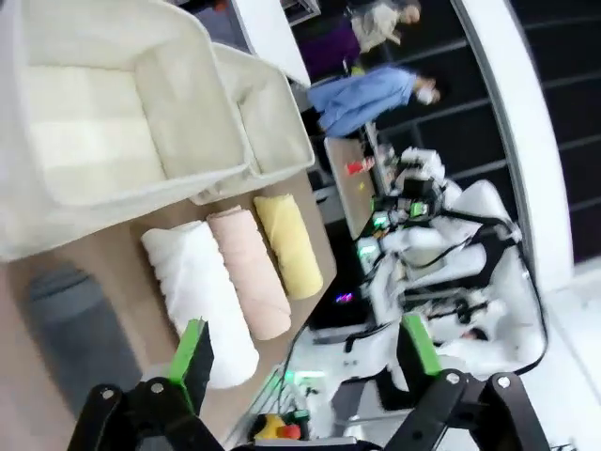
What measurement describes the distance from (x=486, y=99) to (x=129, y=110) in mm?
4526

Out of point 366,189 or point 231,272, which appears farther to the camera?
point 366,189

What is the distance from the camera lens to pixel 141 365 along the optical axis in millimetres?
333

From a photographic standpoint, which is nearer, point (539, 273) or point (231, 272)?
point (231, 272)

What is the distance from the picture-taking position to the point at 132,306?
349 mm

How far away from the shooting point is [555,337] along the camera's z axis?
109.99 inches

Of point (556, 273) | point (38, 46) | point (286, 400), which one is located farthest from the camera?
point (556, 273)

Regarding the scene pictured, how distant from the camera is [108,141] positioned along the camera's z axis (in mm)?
360

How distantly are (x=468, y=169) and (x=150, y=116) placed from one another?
174.95 inches

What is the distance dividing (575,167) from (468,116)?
1616mm

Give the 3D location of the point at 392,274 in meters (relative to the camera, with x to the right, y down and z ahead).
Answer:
(0.723, 0.348, 2.605)

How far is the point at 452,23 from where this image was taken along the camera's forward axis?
3559 millimetres

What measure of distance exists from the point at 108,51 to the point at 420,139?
4.459 m

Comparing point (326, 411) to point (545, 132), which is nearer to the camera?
point (326, 411)

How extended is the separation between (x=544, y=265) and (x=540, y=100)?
213.7cm

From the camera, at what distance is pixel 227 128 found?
41.3cm

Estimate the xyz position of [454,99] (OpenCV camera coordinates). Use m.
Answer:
(2.013, -1.721, 3.923)

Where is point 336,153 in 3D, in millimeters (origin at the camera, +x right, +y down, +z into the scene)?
(214, -452, 1957)

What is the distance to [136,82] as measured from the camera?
418 millimetres

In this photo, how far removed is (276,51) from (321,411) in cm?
125.9

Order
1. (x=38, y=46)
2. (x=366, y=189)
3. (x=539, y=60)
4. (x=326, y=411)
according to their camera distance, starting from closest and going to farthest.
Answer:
(x=38, y=46)
(x=326, y=411)
(x=366, y=189)
(x=539, y=60)

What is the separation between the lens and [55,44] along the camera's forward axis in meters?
0.258

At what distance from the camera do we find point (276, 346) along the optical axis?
2.017ft
